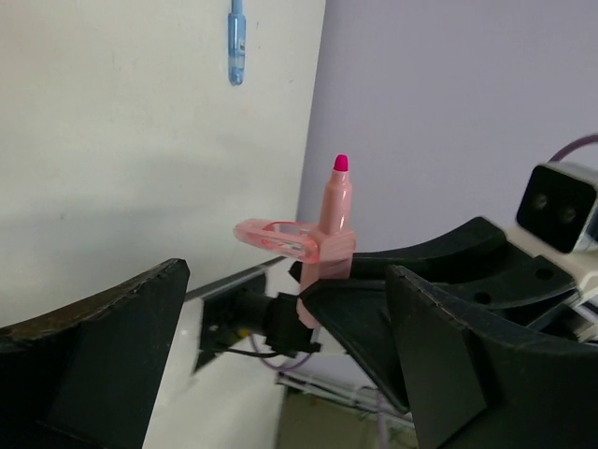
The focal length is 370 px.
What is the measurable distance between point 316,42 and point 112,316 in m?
0.760

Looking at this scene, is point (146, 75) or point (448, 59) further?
point (448, 59)

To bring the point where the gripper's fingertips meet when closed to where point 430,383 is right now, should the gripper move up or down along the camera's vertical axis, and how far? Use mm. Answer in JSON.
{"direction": "down", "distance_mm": 26}

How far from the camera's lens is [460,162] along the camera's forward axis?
28.21 inches

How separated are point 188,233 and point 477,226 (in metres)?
0.342

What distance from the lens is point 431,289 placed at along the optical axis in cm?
11.0

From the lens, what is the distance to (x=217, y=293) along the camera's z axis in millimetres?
526

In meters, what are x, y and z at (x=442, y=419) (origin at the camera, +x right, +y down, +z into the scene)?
(0.036, 0.047, 0.090)

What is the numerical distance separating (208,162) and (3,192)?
242 mm

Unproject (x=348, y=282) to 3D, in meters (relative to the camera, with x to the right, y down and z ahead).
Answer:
(0.022, 0.024, 0.159)

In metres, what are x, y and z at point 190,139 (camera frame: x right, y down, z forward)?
(-0.125, -0.101, 0.422)

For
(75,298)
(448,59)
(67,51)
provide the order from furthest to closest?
(448,59) → (75,298) → (67,51)

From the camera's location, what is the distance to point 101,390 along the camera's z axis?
88 millimetres

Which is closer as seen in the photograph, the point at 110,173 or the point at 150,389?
the point at 150,389

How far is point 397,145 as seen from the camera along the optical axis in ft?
2.480

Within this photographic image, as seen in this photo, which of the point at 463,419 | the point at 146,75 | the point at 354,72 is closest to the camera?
the point at 463,419

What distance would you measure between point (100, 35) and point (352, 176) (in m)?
0.574

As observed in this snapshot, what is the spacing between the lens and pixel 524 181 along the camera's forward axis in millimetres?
679

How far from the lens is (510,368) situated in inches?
2.41

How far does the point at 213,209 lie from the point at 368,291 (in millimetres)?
365

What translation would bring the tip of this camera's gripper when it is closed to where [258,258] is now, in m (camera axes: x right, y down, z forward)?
(-0.067, 0.038, 0.509)

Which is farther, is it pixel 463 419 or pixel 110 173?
pixel 110 173

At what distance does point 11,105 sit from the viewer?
24.2 centimetres

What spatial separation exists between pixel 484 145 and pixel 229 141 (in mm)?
494

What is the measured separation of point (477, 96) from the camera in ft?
2.287

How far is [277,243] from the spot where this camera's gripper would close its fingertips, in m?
0.012

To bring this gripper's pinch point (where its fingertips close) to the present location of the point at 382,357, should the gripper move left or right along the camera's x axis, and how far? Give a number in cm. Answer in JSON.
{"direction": "right", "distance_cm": 4.5}
